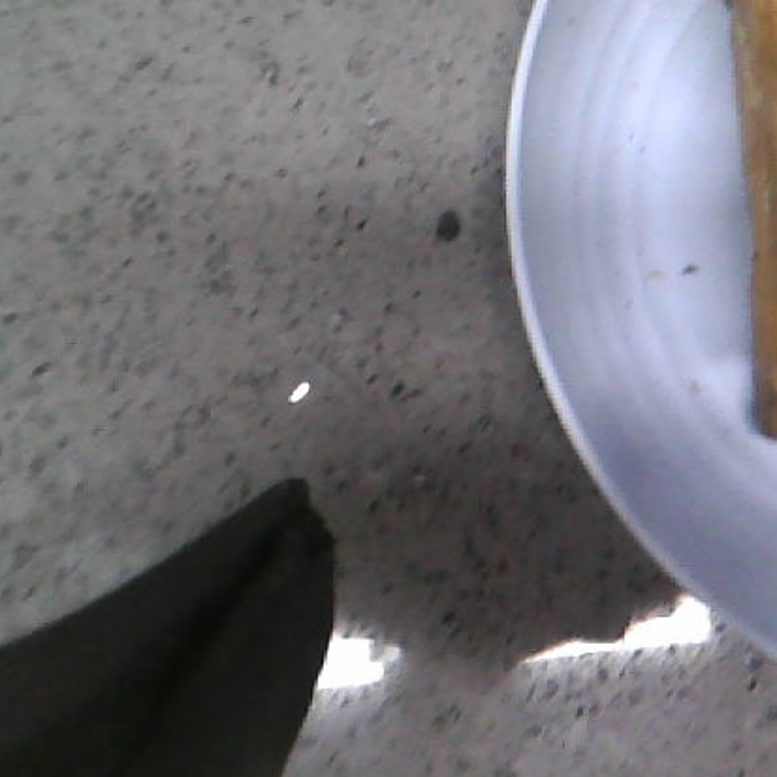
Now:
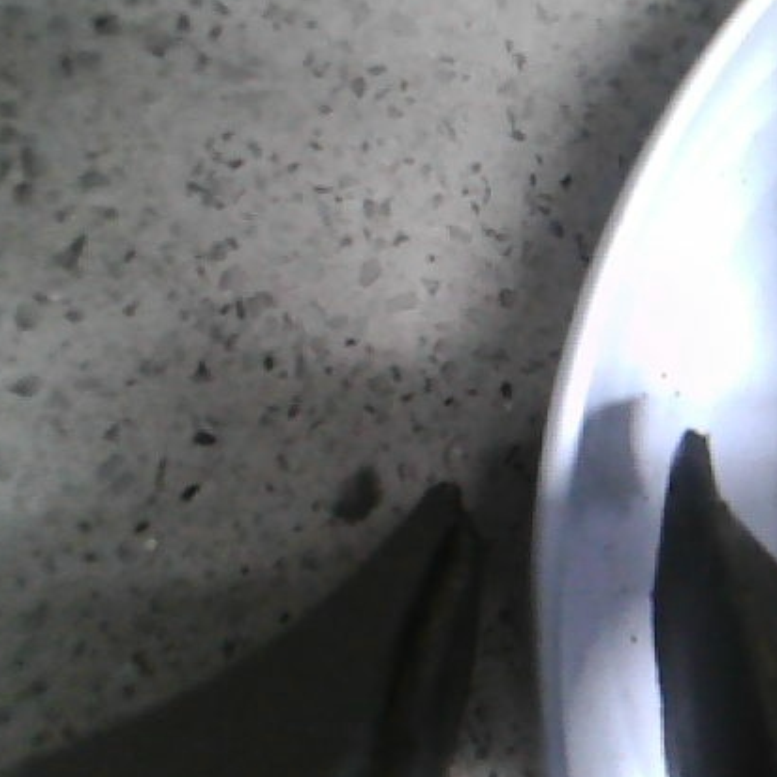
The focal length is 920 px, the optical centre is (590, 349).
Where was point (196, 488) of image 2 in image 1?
[361, 222]
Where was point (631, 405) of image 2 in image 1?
[609, 156]
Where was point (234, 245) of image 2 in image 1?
[369, 94]
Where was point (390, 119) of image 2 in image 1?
[447, 17]
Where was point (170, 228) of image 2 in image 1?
[336, 89]
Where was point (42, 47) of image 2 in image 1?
[271, 11]
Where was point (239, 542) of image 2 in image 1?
[386, 251]
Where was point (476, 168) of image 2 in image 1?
[501, 36]
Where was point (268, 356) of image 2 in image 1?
[392, 151]
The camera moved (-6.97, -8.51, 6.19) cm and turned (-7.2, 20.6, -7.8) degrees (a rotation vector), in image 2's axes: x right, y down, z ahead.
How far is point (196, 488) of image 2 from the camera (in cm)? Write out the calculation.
In image 1: (361, 222)
Lens distortion: small
With the camera's turn undone = (361, 222) rotated by (7.2, -20.6, 7.8) degrees = (-24, 4)
Parallax in y = 4 − 488 = -484 px
Pixels from centre = 4 − 349 = -345 px
Depth = (focal length × move down − pixels from centre × move ahead) / parallax = (920 × (-8.51) − (-345) × 6.19) / (-484) = (-7829.2 − (-2135.55)) / (-484) = -5693.65 / (-484) = 11.8 cm
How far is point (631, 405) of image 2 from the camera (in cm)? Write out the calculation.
In image 1: (609, 156)
Lens distortion: small
With the camera's turn undone = (609, 156) rotated by (7.2, -20.6, 7.8) degrees = (299, -3)
Parallax in y = -3 − 405 = -408 px
Pixels from centre = -3 − 349 = -352 px
Depth = (focal length × move down − pixels from centre × move ahead) / parallax = (920 × (-8.51) − (-352) × 6.19) / (-408) = (-7829.2 − (-2178.88)) / (-408) = -5650.32 / (-408) = 13.8 cm
